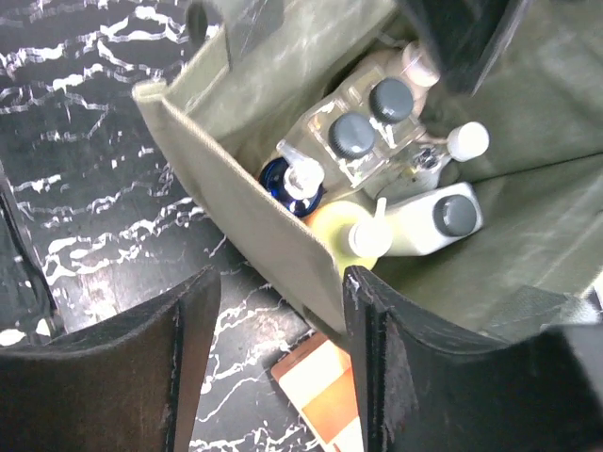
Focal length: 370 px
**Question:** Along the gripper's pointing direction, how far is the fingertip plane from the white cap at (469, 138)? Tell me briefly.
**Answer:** Something like 0.185 metres.

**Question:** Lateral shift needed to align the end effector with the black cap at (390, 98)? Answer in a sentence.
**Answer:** I'd say 0.080 metres to the right.

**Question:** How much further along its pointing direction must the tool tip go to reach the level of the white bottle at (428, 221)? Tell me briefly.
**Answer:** The white bottle at (428, 221): 0.119 metres.

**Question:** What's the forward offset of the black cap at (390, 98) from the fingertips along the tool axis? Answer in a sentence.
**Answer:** I'd say 0.179 metres.

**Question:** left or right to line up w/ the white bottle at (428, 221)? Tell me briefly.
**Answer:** Right!

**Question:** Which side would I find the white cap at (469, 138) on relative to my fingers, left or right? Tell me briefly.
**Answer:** From what I can see, right.

